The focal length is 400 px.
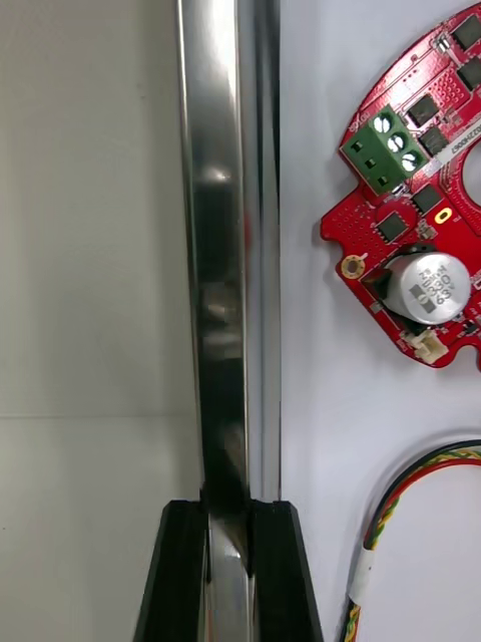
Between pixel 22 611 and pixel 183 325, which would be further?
pixel 22 611

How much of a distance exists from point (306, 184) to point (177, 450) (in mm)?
86

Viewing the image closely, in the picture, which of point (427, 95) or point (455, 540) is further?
point (455, 540)

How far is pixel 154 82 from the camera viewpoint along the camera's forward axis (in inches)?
3.75

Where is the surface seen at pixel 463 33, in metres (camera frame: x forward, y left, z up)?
(0.089, -0.053, 0.065)

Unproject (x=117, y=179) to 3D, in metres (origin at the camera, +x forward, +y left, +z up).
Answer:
(0.101, 0.029, 0.036)

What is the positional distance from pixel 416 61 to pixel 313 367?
0.080m

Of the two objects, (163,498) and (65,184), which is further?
(163,498)

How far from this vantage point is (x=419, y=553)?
13.7 cm

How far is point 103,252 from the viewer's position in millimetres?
106

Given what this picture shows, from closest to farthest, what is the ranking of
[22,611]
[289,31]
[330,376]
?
[289,31] < [330,376] < [22,611]

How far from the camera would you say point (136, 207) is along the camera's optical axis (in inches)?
4.04

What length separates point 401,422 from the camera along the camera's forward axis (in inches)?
4.83

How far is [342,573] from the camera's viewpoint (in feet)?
0.453

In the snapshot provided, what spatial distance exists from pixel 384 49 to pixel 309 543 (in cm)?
14.6

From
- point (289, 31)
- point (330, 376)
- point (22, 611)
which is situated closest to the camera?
point (289, 31)

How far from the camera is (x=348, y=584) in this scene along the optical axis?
0.140 metres

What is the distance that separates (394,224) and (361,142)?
22 mm

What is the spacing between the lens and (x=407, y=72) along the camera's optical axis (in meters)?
0.091

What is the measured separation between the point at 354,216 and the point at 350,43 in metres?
0.040

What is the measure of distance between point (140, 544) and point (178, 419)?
4.9cm

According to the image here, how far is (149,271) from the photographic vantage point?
0.107 m

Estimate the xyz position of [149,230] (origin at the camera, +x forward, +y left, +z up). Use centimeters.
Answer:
(10.4, 2.2, 2.4)
